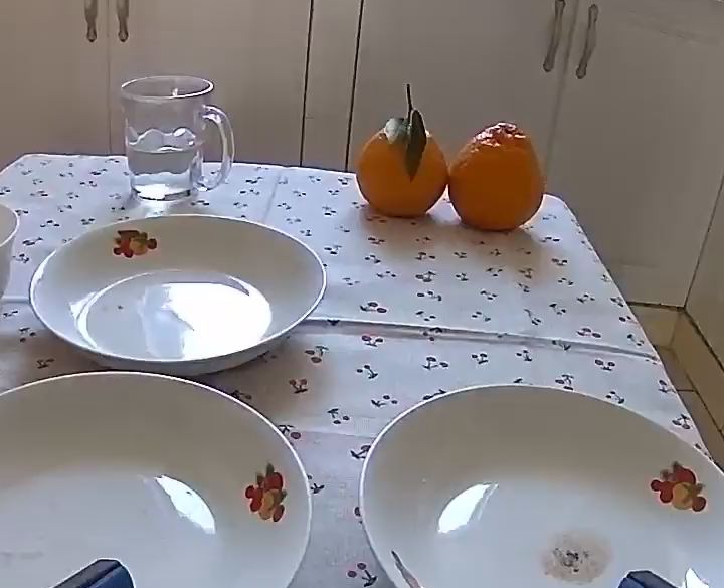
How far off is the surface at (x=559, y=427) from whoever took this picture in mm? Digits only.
368
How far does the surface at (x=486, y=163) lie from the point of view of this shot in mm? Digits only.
618
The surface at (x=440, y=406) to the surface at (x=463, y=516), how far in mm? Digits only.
55
